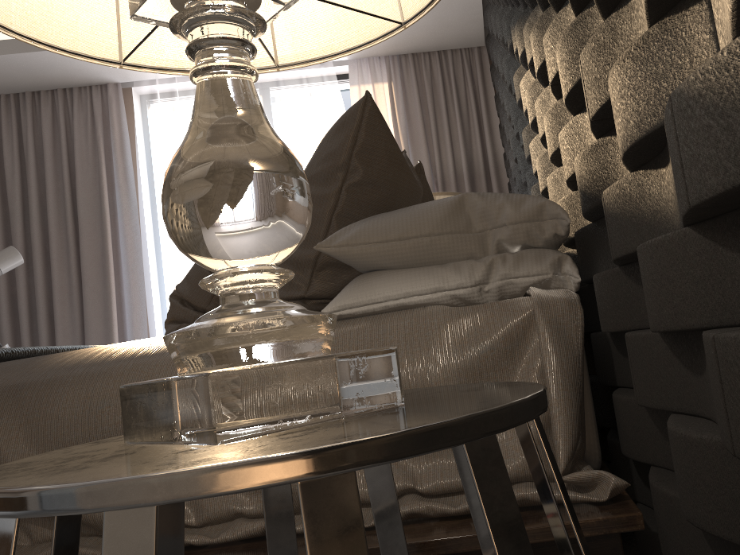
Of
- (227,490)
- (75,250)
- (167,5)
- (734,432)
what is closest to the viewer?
(227,490)

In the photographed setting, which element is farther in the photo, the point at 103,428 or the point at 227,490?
the point at 103,428

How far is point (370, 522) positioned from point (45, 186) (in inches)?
169

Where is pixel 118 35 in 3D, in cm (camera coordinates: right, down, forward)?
(-28, -27, 82)

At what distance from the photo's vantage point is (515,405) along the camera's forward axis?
0.47 metres

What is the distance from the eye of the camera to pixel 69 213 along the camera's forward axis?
15.3 feet

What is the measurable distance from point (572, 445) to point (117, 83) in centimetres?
455

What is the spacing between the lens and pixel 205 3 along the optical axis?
0.62 meters

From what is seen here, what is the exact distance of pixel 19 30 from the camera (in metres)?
0.74

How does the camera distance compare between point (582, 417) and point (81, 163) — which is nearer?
point (582, 417)

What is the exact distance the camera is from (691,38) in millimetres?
587

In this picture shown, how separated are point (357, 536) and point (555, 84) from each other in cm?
117

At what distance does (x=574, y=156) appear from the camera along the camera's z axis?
1.27 meters

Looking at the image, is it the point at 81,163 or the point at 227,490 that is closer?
the point at 227,490

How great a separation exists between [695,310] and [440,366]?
1.80ft

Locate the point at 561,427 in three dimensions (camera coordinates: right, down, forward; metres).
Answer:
(0.29, 0.23, 1.04)

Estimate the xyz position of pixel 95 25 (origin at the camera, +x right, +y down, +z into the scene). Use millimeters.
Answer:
(-300, -279, 809)

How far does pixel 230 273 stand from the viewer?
1.90 feet

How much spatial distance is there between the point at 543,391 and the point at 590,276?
0.79m

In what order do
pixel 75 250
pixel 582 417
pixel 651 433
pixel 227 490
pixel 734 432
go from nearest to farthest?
pixel 227 490 → pixel 734 432 → pixel 651 433 → pixel 582 417 → pixel 75 250

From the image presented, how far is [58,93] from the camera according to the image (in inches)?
189

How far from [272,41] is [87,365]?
2.47ft

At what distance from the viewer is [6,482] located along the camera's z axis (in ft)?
1.51
